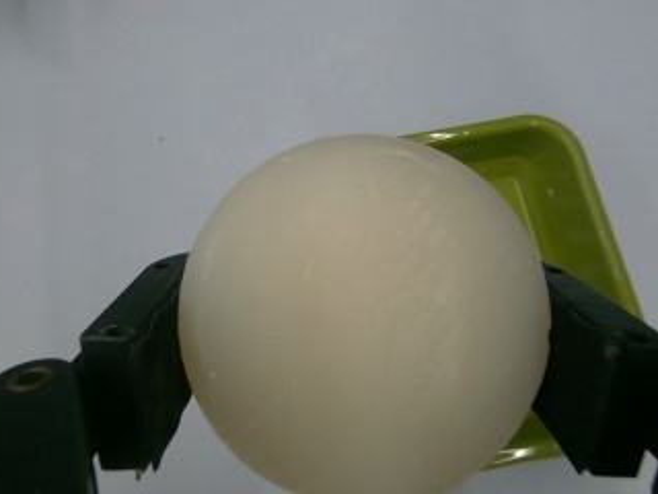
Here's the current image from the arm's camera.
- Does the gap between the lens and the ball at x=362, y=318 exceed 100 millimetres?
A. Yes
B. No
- B
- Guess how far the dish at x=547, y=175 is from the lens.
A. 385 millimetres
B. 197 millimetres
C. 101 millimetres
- B
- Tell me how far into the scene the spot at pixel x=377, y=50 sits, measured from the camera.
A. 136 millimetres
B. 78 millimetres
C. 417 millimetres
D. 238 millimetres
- D
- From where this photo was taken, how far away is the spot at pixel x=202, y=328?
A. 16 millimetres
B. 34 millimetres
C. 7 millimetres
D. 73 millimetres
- D
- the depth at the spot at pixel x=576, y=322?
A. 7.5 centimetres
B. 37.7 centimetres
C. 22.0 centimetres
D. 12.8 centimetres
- A
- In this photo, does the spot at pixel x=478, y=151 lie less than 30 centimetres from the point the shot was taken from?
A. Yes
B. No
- A
